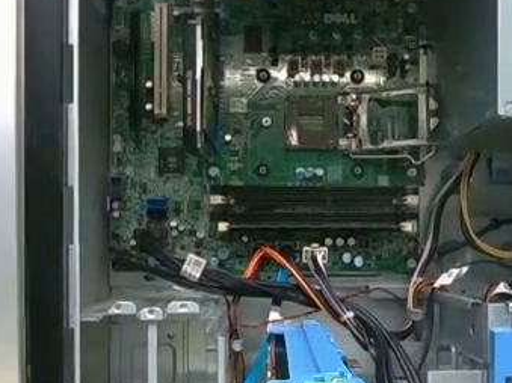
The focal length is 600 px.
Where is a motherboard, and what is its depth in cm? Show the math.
Location: (274, 107)
Edges: (114, 102), (436, 108)
Apparent span = sqrt((436 - 114)^2 + (108 - 102)^2) = 322 px
True span: about 24.9 cm
Depth = focal length * true span / apparent span = 600 * 24.9 / 322 = 46.4 cm
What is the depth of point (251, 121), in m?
0.47
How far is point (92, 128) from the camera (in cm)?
42.8
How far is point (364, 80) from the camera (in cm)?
47.4
